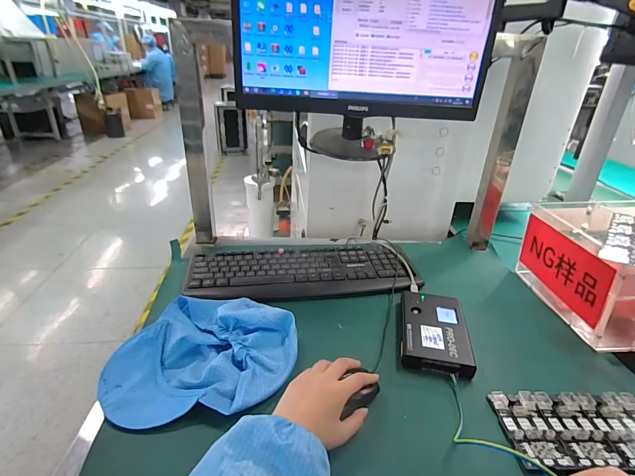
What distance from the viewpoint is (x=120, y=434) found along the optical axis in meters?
0.404

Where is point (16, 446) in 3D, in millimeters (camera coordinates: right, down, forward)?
(-916, 634, 1102)

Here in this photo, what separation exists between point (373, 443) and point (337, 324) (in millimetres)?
210

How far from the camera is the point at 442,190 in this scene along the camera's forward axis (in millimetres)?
972

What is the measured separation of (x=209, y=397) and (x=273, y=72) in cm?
51.3

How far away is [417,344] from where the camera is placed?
0.529m

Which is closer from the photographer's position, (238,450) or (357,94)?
(238,450)

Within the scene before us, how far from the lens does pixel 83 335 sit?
1519mm

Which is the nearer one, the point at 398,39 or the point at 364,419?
the point at 364,419

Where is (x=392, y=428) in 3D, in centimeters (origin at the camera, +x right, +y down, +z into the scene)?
(9.0, 22.7, 43.1)

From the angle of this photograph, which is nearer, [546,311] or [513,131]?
[546,311]

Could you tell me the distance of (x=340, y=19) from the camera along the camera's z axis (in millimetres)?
587

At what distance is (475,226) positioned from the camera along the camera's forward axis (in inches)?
32.79

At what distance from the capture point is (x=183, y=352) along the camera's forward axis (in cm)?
51.4

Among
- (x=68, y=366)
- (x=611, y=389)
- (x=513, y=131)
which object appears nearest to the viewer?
(x=611, y=389)

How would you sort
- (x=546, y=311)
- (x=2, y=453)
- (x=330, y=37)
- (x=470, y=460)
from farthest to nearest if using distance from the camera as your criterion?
(x=2, y=453) > (x=546, y=311) > (x=330, y=37) > (x=470, y=460)

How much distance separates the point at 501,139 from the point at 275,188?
5.155 ft

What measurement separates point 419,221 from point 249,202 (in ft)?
4.245

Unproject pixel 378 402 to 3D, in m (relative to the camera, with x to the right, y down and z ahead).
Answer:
(0.078, 0.212, 0.466)

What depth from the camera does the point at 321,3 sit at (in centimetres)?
57.5

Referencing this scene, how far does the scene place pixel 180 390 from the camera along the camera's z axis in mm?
460

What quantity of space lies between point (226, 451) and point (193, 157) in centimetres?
57.7

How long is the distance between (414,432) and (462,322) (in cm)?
21.0
